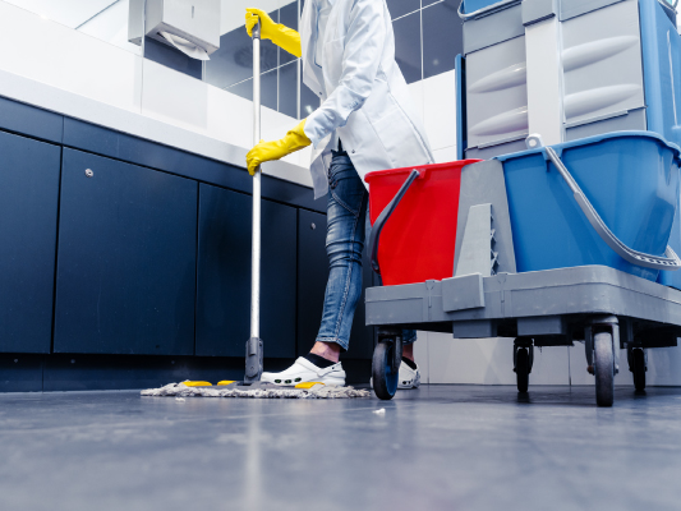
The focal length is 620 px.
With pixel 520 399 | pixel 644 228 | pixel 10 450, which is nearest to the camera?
pixel 10 450

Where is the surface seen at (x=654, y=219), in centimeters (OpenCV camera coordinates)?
(51, -6, 100)

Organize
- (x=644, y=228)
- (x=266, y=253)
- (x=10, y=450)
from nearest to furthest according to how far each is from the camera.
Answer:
(x=10, y=450) → (x=644, y=228) → (x=266, y=253)

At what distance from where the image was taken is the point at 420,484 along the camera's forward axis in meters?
0.30

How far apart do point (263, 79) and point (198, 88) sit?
0.85m

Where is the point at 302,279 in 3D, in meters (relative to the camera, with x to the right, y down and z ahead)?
(-0.13, 0.08, 2.14)

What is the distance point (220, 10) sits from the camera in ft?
8.34

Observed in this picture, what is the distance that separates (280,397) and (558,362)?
1251mm

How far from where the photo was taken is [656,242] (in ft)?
3.37

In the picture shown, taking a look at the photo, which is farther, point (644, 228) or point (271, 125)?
point (271, 125)

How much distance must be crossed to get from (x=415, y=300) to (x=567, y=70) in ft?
2.42

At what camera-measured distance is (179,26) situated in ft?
7.74

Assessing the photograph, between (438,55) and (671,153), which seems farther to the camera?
(438,55)

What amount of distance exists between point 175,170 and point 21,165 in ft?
1.42

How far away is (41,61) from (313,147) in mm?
999

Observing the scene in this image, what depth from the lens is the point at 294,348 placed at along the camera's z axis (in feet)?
6.80

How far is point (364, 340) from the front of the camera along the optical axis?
2.37 metres

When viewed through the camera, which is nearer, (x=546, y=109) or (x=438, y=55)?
(x=546, y=109)

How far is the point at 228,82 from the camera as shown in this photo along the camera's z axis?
280 cm

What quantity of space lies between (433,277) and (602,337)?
31 cm

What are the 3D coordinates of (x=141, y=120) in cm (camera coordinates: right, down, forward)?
(-56, -38, 174)

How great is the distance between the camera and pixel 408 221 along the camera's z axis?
1.17m

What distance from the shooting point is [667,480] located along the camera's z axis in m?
0.31
